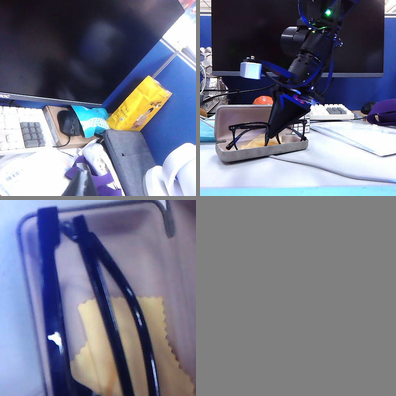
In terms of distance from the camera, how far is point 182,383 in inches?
4.99

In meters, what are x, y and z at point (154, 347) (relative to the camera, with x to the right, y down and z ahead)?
(0.026, 0.022, 0.129)

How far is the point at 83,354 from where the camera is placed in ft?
0.41

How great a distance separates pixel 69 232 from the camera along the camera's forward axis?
0.13 m

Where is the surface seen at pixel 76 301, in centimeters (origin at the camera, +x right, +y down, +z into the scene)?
(-0.9, 0.2, 12.9)

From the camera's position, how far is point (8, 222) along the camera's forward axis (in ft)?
0.45

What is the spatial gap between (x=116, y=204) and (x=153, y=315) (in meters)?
0.06

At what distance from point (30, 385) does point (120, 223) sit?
0.09m

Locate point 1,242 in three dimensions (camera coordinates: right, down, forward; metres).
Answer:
(-0.046, -0.027, 0.136)

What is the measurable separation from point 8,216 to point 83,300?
2.15 inches

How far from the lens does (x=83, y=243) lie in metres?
0.13

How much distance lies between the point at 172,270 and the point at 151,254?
12 millimetres

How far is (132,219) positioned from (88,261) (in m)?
0.03

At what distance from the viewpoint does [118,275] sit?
0.13 m

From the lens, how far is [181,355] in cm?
12.8

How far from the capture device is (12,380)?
13.3 centimetres

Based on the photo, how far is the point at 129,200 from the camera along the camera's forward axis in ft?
0.46
